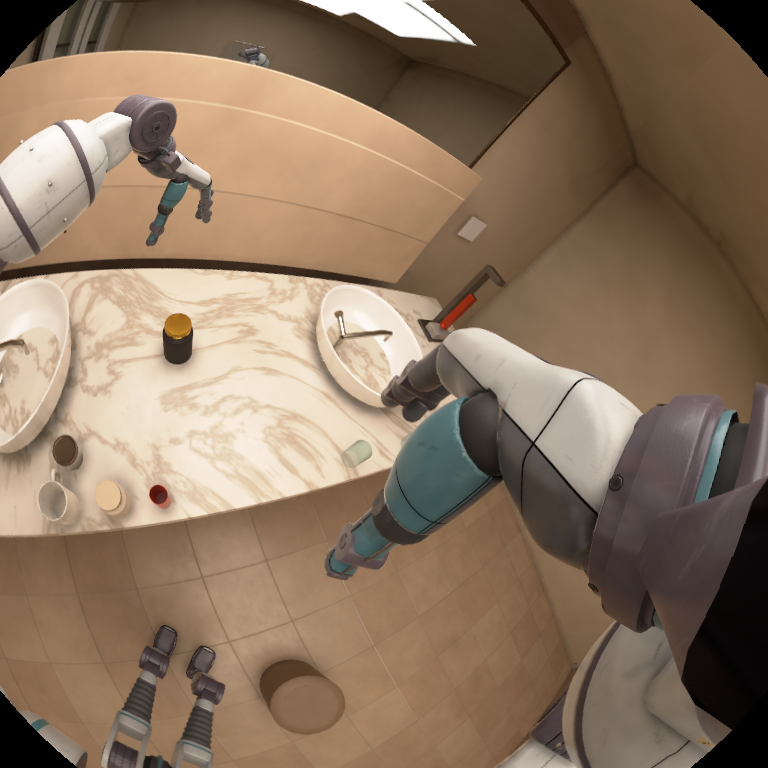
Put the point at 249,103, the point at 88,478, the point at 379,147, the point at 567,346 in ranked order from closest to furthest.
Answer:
the point at 88,478 < the point at 249,103 < the point at 379,147 < the point at 567,346

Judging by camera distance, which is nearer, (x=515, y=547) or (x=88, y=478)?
(x=88, y=478)

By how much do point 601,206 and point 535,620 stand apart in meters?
3.57

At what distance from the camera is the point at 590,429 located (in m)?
0.06

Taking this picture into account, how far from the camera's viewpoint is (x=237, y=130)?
1.880 ft

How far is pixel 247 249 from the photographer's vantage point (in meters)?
1.00

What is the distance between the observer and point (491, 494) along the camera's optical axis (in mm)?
2394

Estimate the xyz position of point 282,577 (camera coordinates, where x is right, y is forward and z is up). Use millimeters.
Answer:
(-527, 1247, -1004)

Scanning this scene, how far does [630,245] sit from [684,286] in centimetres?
51.0

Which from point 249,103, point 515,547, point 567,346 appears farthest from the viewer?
point 515,547

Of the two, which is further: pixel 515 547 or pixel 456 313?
pixel 515 547

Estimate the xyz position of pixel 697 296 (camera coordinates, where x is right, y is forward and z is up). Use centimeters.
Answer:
(213.2, 112.9, 59.5)

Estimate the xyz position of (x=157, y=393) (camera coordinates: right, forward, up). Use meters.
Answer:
(-0.606, 0.631, -0.025)

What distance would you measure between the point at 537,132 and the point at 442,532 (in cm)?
257.7

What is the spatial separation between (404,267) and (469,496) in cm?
153.3

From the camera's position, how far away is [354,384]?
90.0 centimetres

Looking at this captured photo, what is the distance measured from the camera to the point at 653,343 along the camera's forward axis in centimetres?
145.4

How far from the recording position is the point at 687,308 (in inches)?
47.56

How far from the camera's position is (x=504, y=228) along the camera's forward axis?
1661 millimetres

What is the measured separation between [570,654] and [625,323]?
3.29 metres

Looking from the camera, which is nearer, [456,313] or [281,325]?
[281,325]

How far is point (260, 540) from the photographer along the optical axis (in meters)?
1.30

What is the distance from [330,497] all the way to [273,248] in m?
1.37
